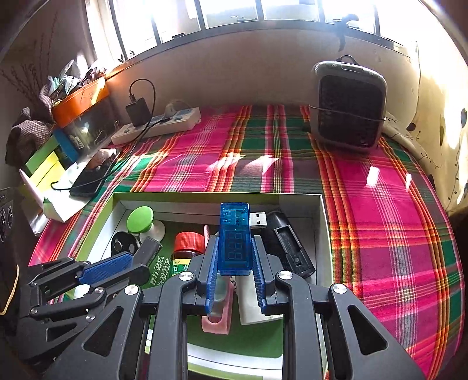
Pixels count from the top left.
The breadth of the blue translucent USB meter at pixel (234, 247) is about 0.022 metres.
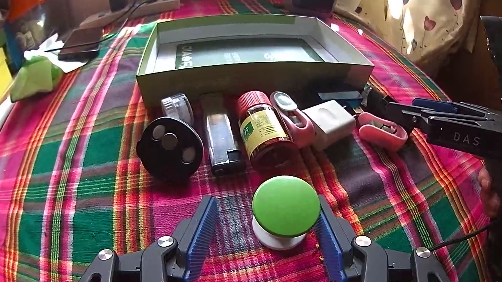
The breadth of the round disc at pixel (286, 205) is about 0.034 metres.
